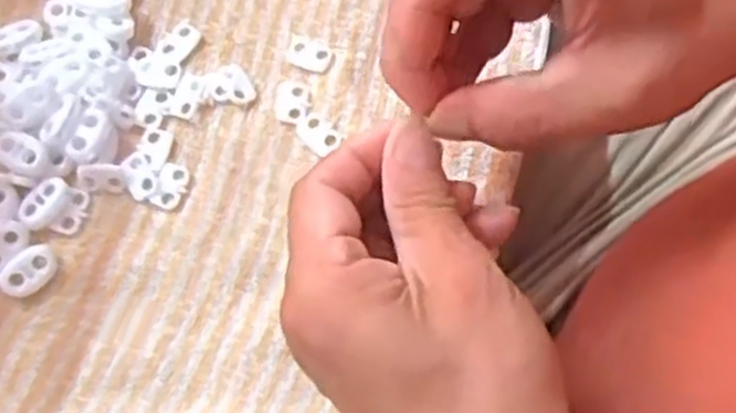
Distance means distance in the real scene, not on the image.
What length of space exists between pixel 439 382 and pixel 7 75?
0.746 ft

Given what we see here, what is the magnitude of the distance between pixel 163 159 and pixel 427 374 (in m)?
0.161

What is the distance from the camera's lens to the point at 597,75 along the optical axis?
0.254m

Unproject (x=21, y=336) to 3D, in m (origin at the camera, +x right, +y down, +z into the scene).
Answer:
(-0.131, 0.049, 0.328)

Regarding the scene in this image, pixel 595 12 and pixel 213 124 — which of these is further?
pixel 213 124

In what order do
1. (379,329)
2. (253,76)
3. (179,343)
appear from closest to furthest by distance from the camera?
(379,329), (179,343), (253,76)

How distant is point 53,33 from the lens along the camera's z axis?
0.358 meters

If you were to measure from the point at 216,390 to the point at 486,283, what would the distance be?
0.124m

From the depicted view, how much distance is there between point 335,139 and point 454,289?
121 mm

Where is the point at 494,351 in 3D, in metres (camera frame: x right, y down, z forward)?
(0.035, 0.040, 0.242)

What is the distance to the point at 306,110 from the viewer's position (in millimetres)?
356

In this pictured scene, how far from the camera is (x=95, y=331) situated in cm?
33.1

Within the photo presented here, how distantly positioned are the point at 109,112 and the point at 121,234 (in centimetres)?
4.9

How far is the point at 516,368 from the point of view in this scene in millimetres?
243

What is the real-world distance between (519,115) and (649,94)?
0.039m

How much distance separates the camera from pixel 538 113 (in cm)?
25.9

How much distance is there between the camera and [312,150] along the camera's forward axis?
35.1cm

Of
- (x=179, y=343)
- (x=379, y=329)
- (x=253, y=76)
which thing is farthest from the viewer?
(x=253, y=76)

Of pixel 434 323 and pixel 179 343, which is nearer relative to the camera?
pixel 434 323

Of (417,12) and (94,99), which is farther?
(94,99)

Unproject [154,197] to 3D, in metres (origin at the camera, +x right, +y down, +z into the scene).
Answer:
(-0.085, -0.004, 0.342)

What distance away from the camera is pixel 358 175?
0.918 feet

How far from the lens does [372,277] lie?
0.253m
